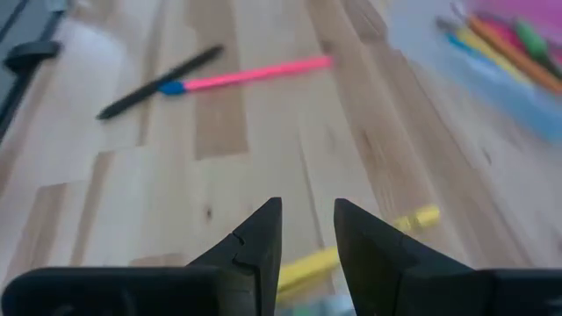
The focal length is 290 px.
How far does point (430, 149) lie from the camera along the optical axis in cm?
22.5

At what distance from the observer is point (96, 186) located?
0.23m

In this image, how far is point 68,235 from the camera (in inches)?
8.24

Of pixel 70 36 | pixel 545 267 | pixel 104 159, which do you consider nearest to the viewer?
pixel 545 267

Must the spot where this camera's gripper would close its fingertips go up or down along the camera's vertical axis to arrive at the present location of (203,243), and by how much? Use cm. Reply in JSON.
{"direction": "down", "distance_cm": 3.9}

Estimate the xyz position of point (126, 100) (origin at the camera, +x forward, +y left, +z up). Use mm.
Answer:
(274, 150, 58)

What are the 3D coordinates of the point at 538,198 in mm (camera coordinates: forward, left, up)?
(197, -179, -27)

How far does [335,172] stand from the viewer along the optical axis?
221 millimetres

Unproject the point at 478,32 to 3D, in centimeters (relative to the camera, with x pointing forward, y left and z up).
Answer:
(27.2, -18.9, 12.3)

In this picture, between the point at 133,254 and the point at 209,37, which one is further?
the point at 209,37

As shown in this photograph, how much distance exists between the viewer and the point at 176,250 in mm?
197

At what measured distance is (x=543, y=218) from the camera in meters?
0.19

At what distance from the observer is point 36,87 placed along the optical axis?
30.7cm

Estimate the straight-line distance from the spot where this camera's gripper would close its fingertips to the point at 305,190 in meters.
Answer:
0.10

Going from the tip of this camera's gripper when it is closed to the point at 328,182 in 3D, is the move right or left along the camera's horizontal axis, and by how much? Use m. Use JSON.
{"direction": "right", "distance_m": 0.025}

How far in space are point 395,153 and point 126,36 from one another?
1.106 ft

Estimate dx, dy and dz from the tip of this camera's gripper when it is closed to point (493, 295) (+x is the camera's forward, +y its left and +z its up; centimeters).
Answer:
(-7.3, -1.7, 0.1)

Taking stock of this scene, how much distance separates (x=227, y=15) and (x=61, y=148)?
9.27 inches

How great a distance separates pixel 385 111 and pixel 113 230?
23.8 cm

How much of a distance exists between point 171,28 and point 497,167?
0.36m

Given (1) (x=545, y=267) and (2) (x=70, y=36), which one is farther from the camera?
(2) (x=70, y=36)

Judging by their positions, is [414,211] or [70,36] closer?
[414,211]

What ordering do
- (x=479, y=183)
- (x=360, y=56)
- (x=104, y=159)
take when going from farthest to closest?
(x=360, y=56) > (x=104, y=159) > (x=479, y=183)

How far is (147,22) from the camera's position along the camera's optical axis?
359 millimetres

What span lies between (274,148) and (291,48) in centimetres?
13.1

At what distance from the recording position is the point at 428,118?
0.792 feet

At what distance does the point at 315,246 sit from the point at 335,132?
0.319ft
